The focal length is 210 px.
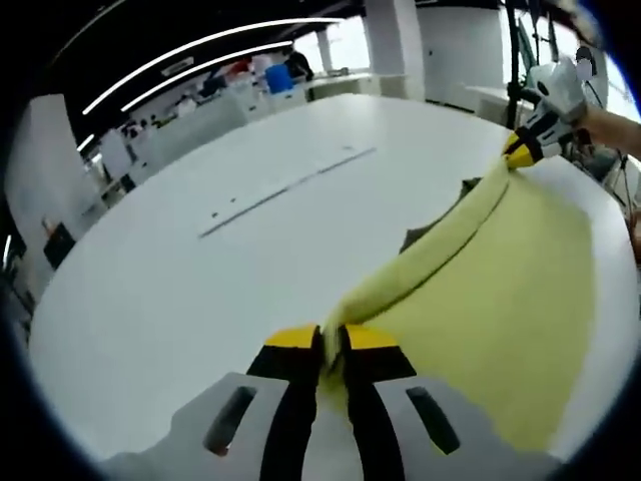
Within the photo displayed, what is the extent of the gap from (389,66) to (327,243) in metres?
4.283

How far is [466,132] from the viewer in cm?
35.0

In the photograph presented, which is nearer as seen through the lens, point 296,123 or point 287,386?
point 287,386

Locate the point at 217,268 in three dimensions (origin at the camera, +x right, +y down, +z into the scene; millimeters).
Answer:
(-113, 31, 194)

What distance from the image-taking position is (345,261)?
0.177 meters

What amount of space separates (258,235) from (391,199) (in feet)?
0.482

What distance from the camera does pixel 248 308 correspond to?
158 mm

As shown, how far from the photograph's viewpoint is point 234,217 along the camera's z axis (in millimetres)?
248

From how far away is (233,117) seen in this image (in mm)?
751

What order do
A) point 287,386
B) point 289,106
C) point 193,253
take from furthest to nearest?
point 289,106, point 193,253, point 287,386

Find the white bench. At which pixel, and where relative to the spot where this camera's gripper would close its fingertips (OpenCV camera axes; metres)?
(200,291), offset (-0.122, 0.002, 0.051)

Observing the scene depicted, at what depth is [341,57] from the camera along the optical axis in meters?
3.770

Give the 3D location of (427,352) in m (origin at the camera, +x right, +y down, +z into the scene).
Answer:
(0.063, 0.074, 0.112)

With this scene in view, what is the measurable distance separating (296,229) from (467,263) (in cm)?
16.2

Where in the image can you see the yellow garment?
(501, 291)

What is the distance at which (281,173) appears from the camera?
0.306 m

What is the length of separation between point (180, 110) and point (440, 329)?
19.492 ft

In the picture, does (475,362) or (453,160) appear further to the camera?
(453,160)

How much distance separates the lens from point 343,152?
324 millimetres
